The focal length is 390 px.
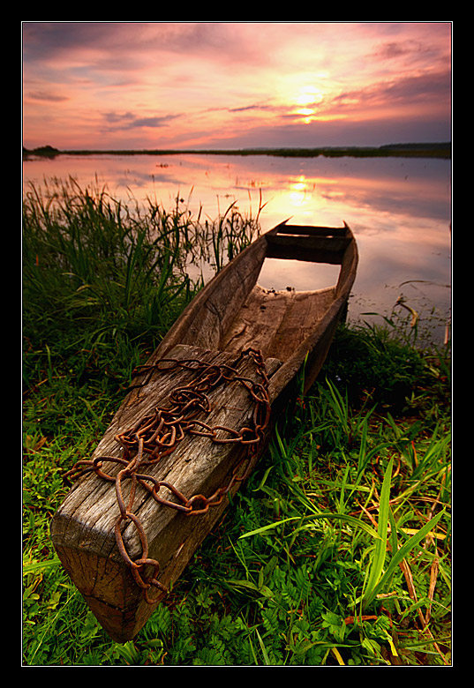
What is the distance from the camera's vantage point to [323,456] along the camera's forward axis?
2387 millimetres

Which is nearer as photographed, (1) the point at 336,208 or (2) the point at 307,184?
(1) the point at 336,208

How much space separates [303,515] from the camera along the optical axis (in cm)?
193

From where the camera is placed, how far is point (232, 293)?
3.56 meters

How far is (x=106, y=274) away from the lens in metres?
4.50

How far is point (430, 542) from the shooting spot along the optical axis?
190cm

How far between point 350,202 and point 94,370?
11456 mm

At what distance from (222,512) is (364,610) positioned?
671mm

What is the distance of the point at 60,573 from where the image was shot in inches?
66.5

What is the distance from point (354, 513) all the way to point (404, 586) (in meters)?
0.40

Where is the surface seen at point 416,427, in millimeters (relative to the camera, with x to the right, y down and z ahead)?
(1092, 508, 2361)

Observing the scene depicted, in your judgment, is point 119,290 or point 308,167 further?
point 308,167

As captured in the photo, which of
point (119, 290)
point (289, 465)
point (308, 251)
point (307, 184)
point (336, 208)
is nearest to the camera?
point (289, 465)

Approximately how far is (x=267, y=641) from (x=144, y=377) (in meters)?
1.16

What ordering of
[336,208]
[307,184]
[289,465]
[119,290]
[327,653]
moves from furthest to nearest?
[307,184] > [336,208] > [119,290] > [289,465] > [327,653]

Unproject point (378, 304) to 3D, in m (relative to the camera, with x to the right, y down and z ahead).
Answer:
(1.90, -0.53, 5.23)

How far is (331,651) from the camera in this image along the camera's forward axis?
1.44m

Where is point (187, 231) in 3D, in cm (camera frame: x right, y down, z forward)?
(-77, -175, 602)

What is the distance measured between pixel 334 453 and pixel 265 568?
0.88 m

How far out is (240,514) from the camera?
1.86 metres

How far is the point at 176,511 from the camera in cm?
113

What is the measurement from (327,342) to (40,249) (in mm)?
3948

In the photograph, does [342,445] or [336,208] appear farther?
[336,208]
